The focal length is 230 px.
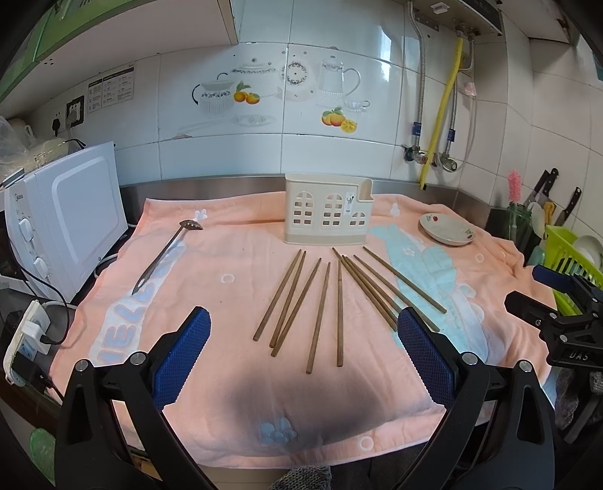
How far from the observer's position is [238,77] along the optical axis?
44.0 centimetres

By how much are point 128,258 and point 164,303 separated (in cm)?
15.9

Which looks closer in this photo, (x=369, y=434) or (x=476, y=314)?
(x=369, y=434)

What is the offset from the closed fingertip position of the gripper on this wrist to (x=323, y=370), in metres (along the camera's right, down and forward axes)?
(0.025, 0.120, 0.122)

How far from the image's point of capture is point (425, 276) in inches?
16.96

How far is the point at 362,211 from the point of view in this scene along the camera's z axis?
1.616 ft

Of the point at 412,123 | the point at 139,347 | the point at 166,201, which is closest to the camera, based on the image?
the point at 139,347

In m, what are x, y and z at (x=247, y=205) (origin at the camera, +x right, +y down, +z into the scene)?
(-0.143, -0.097, 0.568)

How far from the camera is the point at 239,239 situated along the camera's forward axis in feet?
1.647

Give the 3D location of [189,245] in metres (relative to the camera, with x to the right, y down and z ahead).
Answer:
(-0.248, 0.005, 0.459)

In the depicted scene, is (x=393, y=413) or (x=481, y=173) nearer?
(x=393, y=413)

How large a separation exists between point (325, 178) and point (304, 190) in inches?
3.13

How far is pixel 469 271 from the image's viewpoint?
1.452 feet

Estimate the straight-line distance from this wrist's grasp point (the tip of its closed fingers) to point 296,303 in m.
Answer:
0.230

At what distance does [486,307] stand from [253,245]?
50.5cm

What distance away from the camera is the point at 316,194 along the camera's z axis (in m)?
0.457

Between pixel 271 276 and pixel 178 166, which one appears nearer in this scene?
pixel 271 276

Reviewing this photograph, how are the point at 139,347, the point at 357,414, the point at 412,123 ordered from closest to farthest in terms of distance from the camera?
the point at 357,414 → the point at 139,347 → the point at 412,123

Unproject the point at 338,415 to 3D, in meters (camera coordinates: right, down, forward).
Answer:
(0.038, 0.187, 0.201)

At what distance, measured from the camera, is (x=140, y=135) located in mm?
449

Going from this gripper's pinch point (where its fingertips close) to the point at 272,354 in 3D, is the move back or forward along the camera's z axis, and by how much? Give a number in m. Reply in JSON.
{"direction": "forward", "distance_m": 0.135}

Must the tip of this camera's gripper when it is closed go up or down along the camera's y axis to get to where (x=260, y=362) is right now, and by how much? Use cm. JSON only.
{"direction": "down", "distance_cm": 11.1}

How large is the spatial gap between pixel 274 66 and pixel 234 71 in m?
0.099

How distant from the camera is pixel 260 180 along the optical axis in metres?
0.568

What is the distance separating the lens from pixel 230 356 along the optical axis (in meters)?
0.258

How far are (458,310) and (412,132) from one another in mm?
512

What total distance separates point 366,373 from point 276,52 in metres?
0.668
